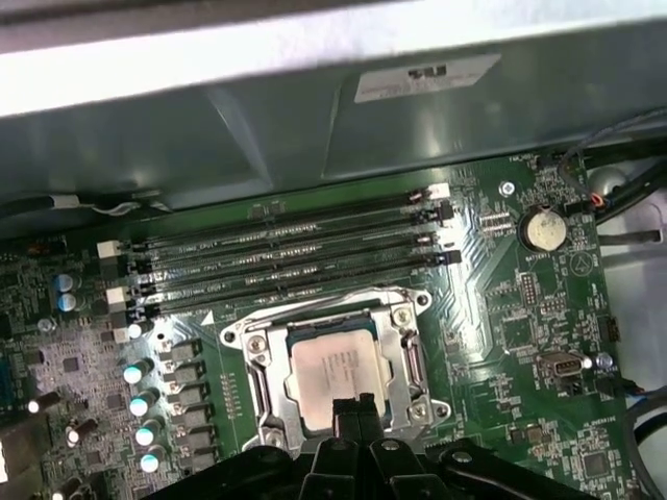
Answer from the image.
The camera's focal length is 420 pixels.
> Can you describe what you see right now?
I see my black gripper over a green computer motherboard inside a metal case, with a processor in its socket, memory slots and a coin cell battery.
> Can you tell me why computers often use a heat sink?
A heat sink draws heat away from a component and spreads it into the air so the component doesn't overheat.
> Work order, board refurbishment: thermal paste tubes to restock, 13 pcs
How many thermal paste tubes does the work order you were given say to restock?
The work order says to restock 13 pcs of thermal paste tubes.
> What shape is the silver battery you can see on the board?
Round and flat, like a coin.
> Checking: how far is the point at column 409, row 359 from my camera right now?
0.196 m
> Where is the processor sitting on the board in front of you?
The processor is in the metal-framed socket on the green circuit board.
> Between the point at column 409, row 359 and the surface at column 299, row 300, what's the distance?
0.059 m
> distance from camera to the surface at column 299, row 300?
0.197 m
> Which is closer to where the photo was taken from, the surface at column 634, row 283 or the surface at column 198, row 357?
the surface at column 198, row 357
